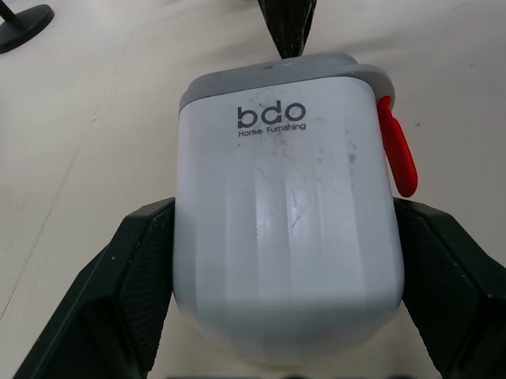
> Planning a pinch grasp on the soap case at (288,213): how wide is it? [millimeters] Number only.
58
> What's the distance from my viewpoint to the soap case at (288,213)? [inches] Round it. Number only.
3
